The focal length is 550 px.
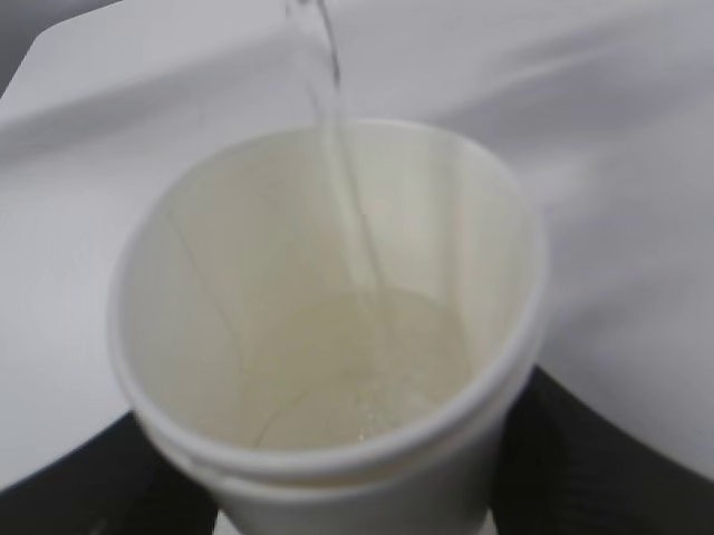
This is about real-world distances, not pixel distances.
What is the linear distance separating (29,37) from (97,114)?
1.050 ft

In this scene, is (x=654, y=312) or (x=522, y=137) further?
(x=522, y=137)

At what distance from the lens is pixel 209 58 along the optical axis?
17.14 inches

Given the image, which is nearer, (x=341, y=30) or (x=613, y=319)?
(x=613, y=319)

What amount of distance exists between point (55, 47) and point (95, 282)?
41.0cm

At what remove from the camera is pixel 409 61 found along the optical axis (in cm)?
34.9

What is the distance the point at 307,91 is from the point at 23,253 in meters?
0.191

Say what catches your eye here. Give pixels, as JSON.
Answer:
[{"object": "cup", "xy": [335, 334]}]

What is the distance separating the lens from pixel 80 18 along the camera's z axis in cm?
61.2

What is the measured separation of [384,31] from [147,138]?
0.180m

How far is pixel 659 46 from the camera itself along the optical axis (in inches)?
11.53

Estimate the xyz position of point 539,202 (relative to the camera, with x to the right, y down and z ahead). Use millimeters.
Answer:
(76, -19, 232)

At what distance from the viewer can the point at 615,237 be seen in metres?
0.209

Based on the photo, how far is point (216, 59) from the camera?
0.431 meters

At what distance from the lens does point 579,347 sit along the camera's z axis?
180mm

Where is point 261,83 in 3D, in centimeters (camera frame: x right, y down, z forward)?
(-6.8, -11.4, 38.2)

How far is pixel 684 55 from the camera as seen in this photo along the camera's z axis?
282 mm
